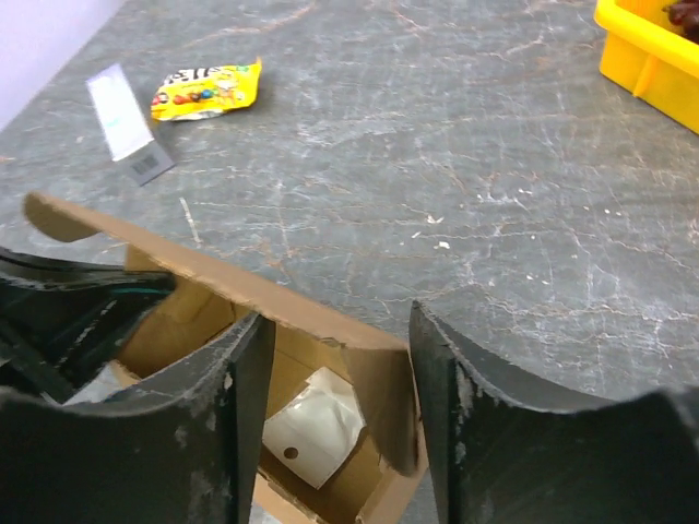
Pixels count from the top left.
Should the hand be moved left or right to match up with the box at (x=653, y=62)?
right
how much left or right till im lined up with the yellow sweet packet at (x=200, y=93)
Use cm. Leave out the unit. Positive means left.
14.8
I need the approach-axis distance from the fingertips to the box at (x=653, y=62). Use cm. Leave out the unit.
22.0
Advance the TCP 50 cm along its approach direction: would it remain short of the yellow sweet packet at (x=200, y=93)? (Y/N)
N.
